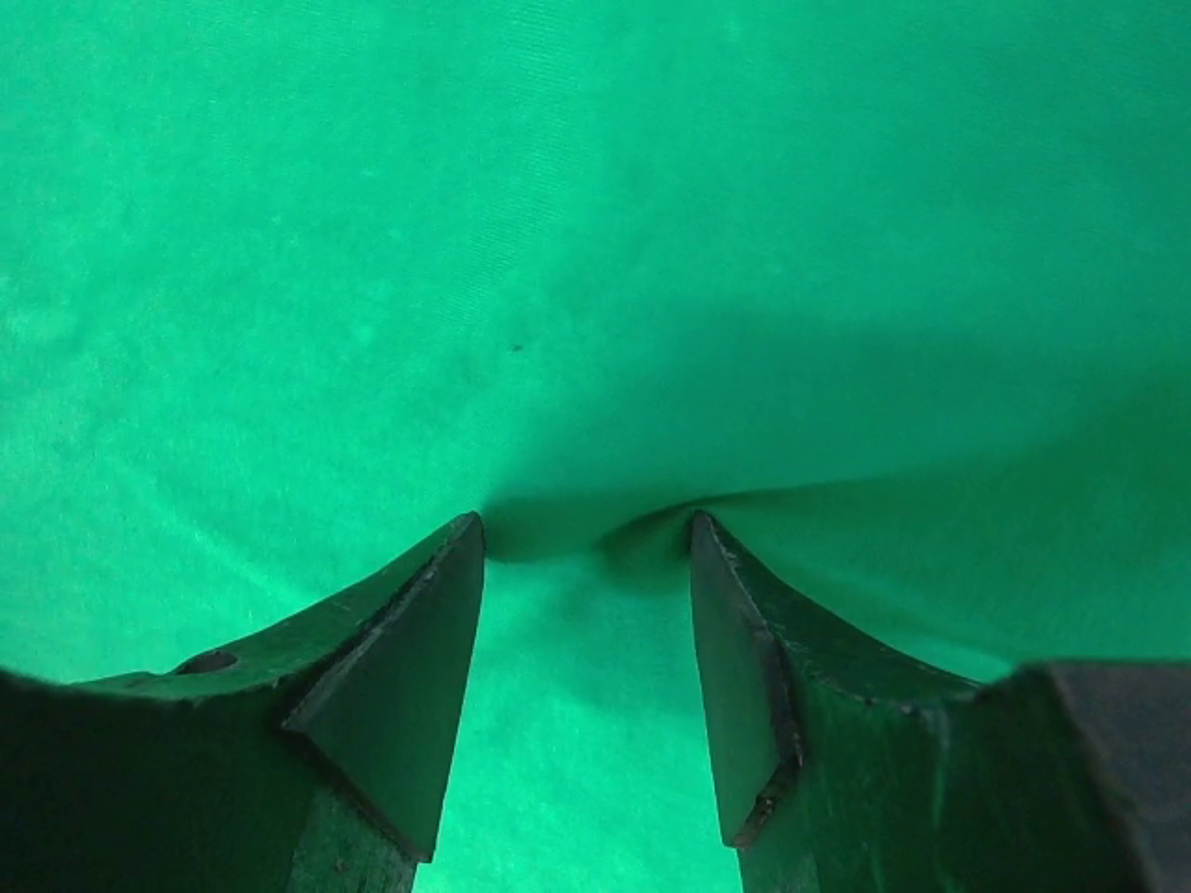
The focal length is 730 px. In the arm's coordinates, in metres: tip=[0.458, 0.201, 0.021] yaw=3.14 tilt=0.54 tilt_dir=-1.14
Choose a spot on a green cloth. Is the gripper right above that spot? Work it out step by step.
Green cloth: pixel (361, 270)
Where the gripper would land: (587, 529)
Gap right in the picture: about -0.045 m
Gap up in the picture: about 0.051 m
Picture right, in the arm's axes = (cos(yaw), sin(yaw)) = (cos(3.14), sin(3.14)) = (-1.000, 0.002)
Picture up, in the arm's axes = (-sin(yaw), cos(yaw)) = (-0.002, -1.000)
Move = gap right * picture right + gap up * picture up = -0.045 * (-1.000, 0.002) + 0.051 * (-0.002, -1.000) = (0.045, -0.051) m
New position = tip + move = (0.458, 0.201) + (0.045, -0.051) = (0.503, 0.150) m
Length of the move = sqrt(0.045^2 + (-0.051)^2) = 0.068 m
Lined up (within 0.02 m)? 0.068 >= 0.02, so no
